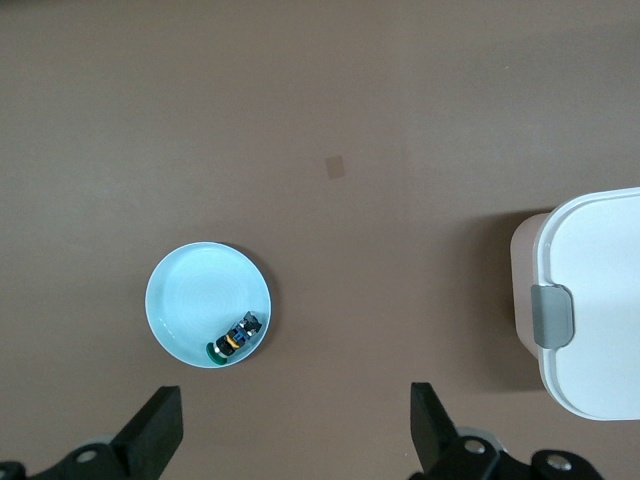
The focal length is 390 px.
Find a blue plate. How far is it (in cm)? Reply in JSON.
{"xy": [203, 287], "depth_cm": 57.0}
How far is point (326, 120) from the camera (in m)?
0.538
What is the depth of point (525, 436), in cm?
55.6
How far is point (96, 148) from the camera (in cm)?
56.7
